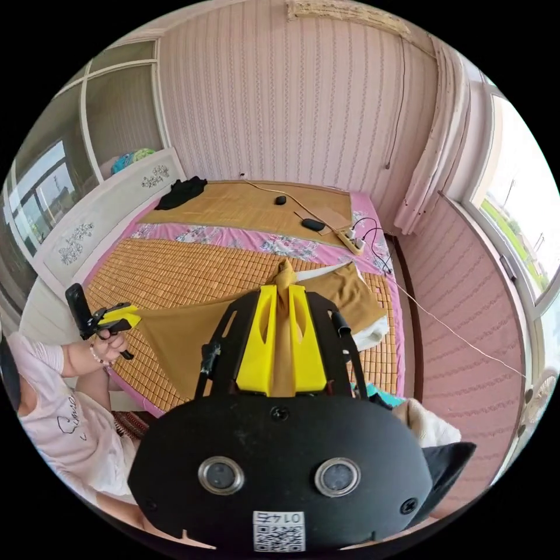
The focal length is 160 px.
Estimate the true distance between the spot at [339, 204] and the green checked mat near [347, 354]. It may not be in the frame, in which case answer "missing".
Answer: missing
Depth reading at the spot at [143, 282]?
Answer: 26.1 inches
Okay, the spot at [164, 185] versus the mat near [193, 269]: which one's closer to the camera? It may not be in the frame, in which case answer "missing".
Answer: The mat near [193, 269]
